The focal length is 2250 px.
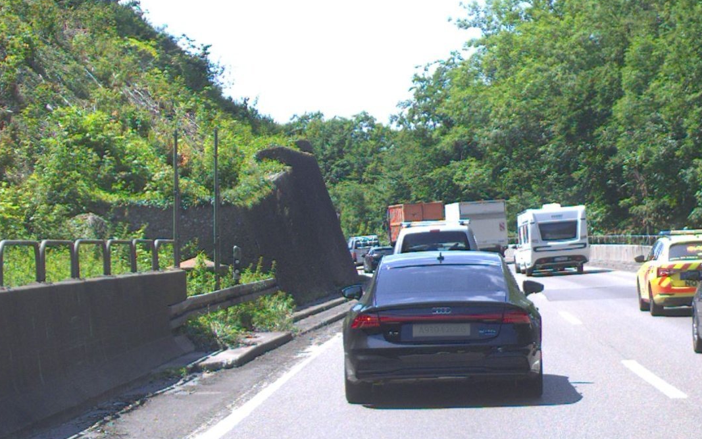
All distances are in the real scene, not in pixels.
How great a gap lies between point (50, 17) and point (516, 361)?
4560cm

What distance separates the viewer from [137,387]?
2322cm

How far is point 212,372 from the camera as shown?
87.5 feet

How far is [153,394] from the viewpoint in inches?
926

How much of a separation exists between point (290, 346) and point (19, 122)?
1700 centimetres

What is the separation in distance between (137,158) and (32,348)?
98.5ft

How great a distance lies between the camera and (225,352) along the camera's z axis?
97.5 feet

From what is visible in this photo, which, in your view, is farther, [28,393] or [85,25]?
[85,25]

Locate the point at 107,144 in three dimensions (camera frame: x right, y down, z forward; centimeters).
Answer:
(-521, -160, 4865)

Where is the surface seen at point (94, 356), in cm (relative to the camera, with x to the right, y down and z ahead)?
(-246, 131, 2177)

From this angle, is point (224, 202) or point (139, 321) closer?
point (139, 321)

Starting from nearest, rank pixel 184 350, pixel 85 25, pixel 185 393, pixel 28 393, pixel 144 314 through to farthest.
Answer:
1. pixel 28 393
2. pixel 185 393
3. pixel 144 314
4. pixel 184 350
5. pixel 85 25

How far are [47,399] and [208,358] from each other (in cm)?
912

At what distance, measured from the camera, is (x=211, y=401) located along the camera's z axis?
73.5 ft

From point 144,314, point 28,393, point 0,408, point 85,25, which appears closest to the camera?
point 0,408

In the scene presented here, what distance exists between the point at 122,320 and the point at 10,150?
2158 centimetres

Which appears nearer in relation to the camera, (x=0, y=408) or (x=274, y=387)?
(x=0, y=408)

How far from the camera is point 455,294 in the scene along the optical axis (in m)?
20.3

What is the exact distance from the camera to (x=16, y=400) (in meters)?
18.0

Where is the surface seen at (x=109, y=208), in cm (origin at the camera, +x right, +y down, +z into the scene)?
(-485, -20, 4553)

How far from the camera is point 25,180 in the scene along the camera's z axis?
4523 centimetres

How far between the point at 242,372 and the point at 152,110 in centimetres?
3381

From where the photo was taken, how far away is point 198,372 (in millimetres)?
26065
